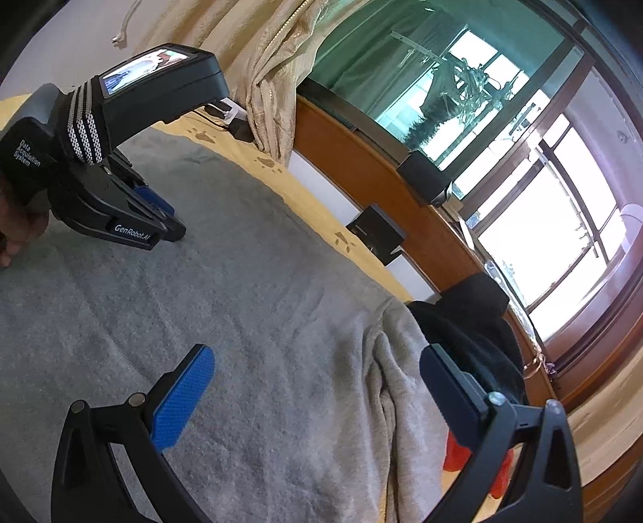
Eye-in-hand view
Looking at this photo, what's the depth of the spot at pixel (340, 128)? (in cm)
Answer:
46.8 cm
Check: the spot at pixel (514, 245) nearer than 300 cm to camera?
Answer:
Yep
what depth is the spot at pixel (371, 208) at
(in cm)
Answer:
46.6 cm
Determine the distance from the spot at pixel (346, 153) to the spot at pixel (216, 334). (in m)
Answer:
0.459 m
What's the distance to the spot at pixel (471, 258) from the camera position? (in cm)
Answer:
43.3 cm
